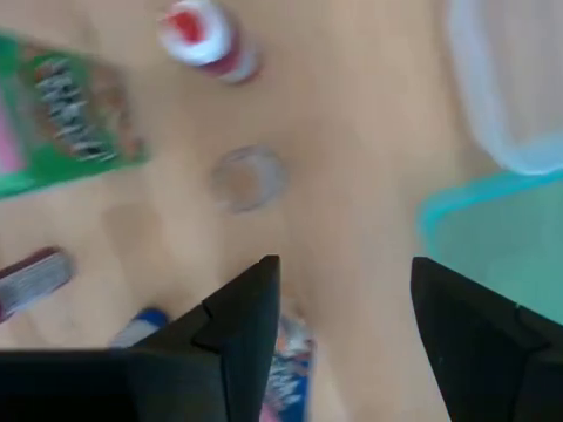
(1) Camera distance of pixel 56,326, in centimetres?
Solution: approx. 34.6cm
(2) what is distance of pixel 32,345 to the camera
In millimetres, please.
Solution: approx. 353mm
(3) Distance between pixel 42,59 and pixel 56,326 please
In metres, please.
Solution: approx. 0.235m
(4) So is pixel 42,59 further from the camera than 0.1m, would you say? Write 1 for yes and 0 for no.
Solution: 1
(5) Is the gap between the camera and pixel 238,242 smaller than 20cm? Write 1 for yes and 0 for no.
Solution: 0
